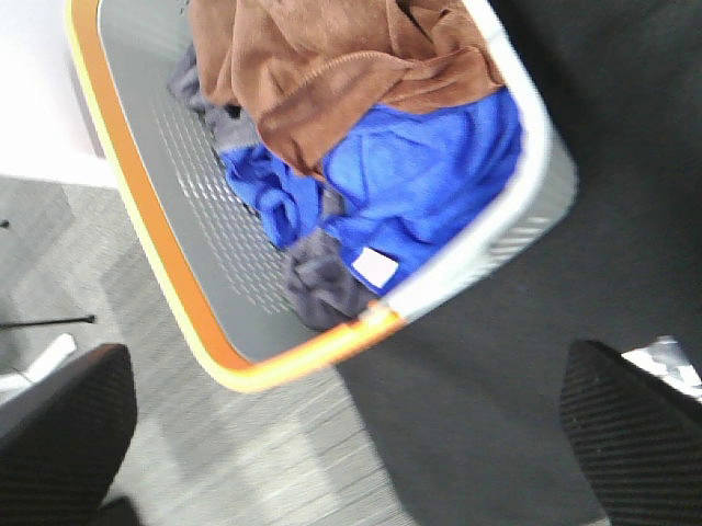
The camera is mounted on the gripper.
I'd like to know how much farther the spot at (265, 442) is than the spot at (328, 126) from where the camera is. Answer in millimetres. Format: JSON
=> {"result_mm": 1059}
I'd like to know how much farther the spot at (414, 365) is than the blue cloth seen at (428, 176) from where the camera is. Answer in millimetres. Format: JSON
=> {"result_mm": 87}
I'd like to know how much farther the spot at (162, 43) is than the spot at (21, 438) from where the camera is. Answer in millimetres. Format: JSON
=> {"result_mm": 435}
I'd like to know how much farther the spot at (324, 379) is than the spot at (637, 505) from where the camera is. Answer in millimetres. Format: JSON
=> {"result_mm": 1297}
